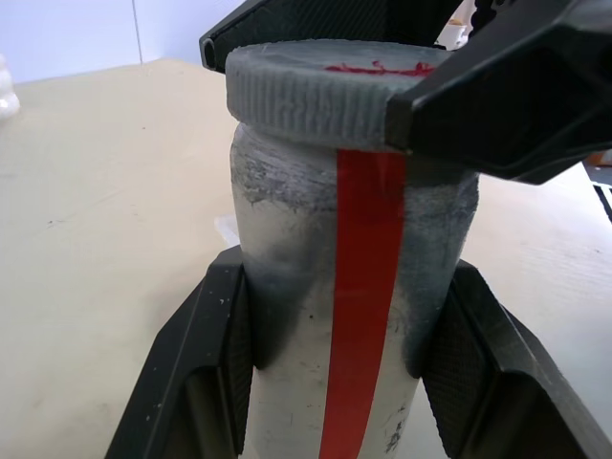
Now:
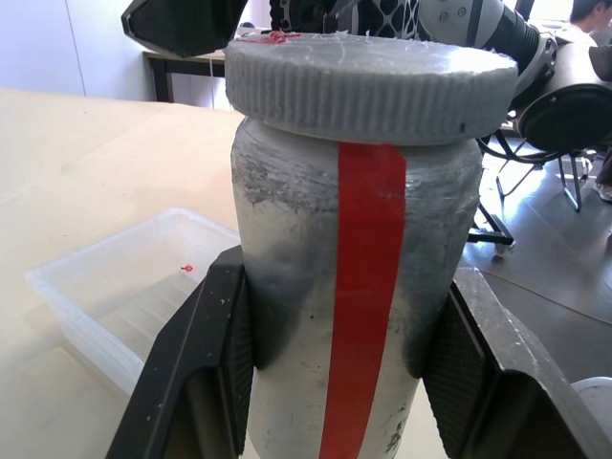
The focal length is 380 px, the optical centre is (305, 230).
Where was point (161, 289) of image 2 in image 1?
hidden
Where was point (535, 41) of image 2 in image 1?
out of view
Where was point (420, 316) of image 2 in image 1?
on the gripper
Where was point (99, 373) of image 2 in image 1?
hidden
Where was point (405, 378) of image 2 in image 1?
on the gripper
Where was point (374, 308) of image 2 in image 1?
on the gripper
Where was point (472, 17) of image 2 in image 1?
out of view
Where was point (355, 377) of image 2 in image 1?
on the gripper
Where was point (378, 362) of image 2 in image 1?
on the gripper
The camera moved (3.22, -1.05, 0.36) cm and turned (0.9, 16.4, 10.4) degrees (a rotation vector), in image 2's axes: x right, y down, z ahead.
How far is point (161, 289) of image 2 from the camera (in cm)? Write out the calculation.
Match in image 1: hidden, so can't triangulate
Depth ≈ 24.8 cm
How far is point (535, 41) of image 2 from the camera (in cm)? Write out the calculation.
Match in image 1: out of view, so can't triangulate
Depth ≈ 27.7 cm
